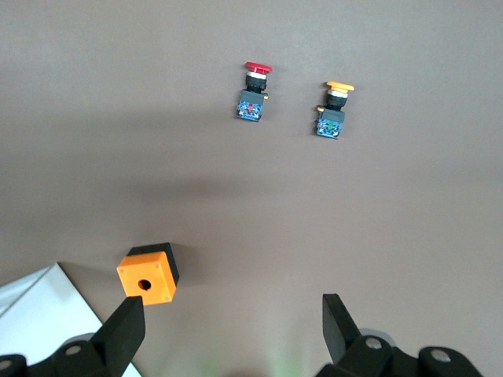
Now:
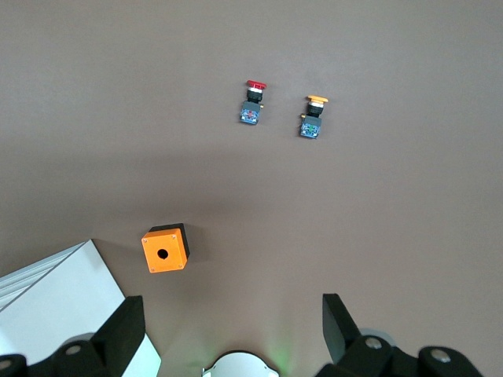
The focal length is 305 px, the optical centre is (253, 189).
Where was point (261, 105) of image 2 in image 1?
[265, 96]
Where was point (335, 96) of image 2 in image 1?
[363, 81]
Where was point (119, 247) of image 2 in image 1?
[93, 270]
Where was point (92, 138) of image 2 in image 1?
[45, 141]
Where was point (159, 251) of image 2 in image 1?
[140, 282]
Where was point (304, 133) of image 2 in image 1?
[321, 131]
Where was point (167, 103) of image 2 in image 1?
[139, 93]
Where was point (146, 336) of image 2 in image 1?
[133, 366]
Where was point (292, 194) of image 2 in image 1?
[304, 206]
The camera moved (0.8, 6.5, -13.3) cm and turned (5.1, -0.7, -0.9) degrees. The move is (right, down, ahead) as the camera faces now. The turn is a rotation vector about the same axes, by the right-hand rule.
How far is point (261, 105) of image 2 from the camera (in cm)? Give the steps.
Match in image 1: (265, 96)
Lens distortion: small
Corrected for the turn = (265, 96) rotated by (-5.1, 0.7, 0.9) degrees = (270, 125)
Shift in y = 125 - 105 = 20 px
Pixels from centre = 125 - 189 = -64 px
Depth = (focal length * move down - pixels from centre * move ahead) / shift = (305 * 6.5 - (-64) * (-13.3)) / 20 = (1982.5 - 851.2) / 20 = 1131.3 / 20 = 56.6 cm
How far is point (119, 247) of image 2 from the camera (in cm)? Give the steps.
Match in image 1: (93, 270)
Lens distortion: small
Corrected for the turn = (93, 270) rotated by (-5.1, 0.7, 0.9) degrees = (92, 297)
Shift in y = 297 - 247 = 50 px
Pixels from centre = 297 - 189 = 108 px
Depth = (focal length * move down - pixels from centre * move ahead) / shift = (305 * 6.5 - 108 * (-13.3)) / 50 = (1982.5 - (-1436.4)) / 50 = 3418.9 / 50 = 68.4 cm
